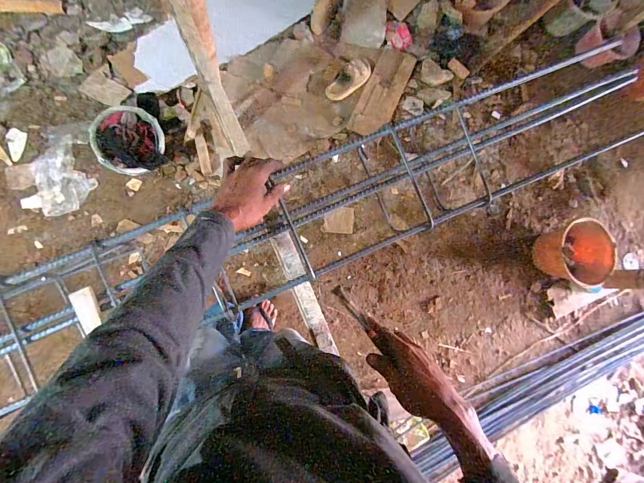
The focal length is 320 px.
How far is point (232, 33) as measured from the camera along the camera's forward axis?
4.795 ft

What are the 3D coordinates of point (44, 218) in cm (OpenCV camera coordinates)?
(-107.3, -8.9, 124.8)

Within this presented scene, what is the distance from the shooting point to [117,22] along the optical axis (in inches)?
53.11

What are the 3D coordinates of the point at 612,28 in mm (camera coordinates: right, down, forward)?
(1425, -1042, 1575)

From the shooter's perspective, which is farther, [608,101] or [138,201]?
[608,101]

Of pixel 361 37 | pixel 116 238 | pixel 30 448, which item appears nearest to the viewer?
pixel 30 448

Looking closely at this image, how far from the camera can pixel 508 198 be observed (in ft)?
4.669

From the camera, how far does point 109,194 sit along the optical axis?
1.288 m

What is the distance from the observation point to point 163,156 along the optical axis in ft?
4.157

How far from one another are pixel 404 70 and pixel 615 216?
1.181 meters

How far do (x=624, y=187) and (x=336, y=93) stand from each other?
4.489ft

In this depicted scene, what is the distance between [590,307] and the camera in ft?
4.724

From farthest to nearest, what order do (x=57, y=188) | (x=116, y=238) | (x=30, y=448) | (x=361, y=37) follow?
(x=361, y=37)
(x=57, y=188)
(x=116, y=238)
(x=30, y=448)

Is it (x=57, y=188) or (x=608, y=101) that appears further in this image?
(x=608, y=101)

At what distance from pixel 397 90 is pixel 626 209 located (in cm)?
118.3

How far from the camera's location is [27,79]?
127.4cm

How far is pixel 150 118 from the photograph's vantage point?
46.63 inches

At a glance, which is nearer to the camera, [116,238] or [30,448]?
[30,448]

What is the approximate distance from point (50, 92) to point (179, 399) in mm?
1430

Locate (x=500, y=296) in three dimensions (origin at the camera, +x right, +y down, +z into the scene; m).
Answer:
(0.773, 0.237, 1.390)

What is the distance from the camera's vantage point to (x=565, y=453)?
1422mm

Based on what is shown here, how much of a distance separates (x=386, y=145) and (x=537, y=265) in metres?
0.822

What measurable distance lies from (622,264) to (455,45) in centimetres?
130.8
